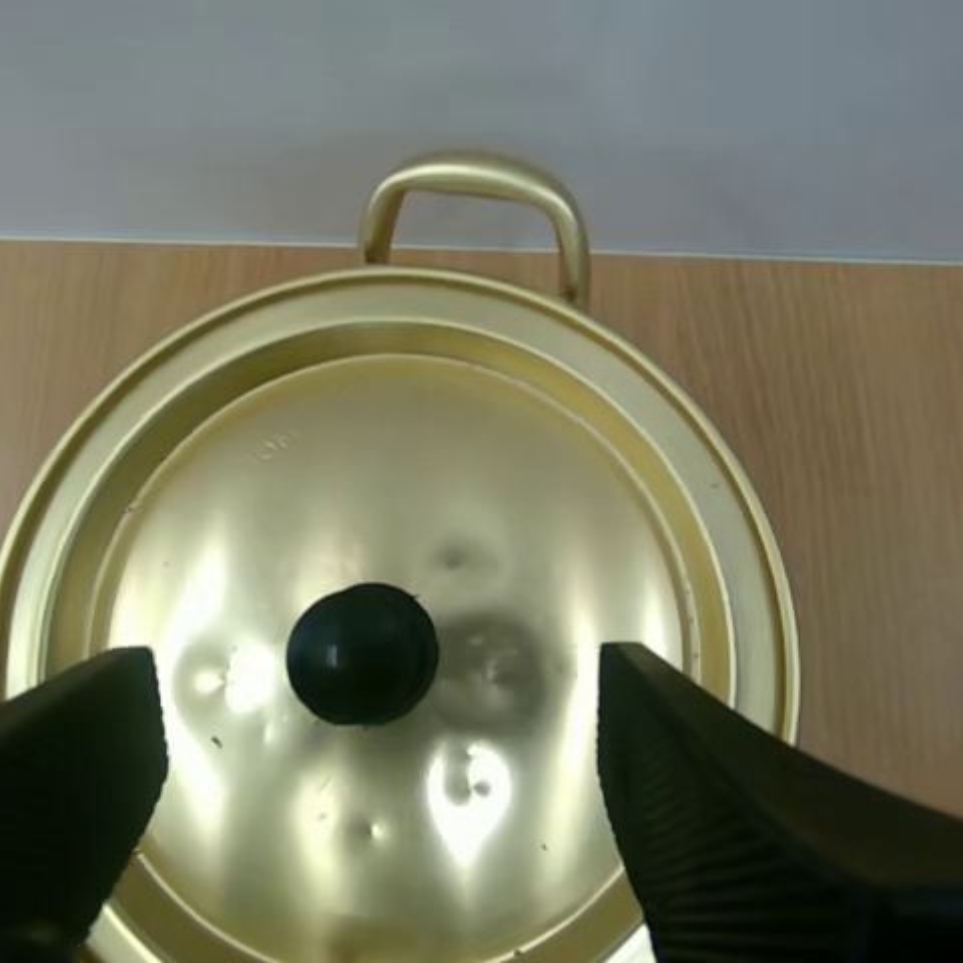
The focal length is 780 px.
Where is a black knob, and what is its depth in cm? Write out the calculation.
Pixel: (362, 647)
Endpoints: (287, 654), (438, 654)
Span in the image = 438 − 287 = 151 px
Real span ≈ 2.9 cm
Distance from the camera = focal length × real span ÷ span in the image = 780 × 2.9 ÷ 151 = 15.0 cm
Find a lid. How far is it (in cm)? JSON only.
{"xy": [434, 440], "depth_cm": 17.5}
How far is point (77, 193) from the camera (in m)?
0.240
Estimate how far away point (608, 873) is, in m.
0.154
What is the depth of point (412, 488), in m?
0.172
